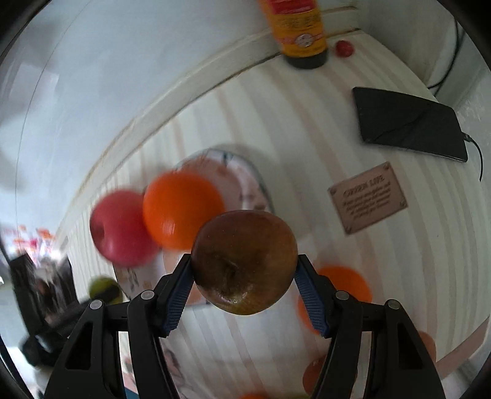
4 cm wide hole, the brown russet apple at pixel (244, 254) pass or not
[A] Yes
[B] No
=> B
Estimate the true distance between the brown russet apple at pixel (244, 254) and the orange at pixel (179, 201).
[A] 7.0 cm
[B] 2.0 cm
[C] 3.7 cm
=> A
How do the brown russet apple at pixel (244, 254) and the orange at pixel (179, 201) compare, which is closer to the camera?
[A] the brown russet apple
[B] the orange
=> A
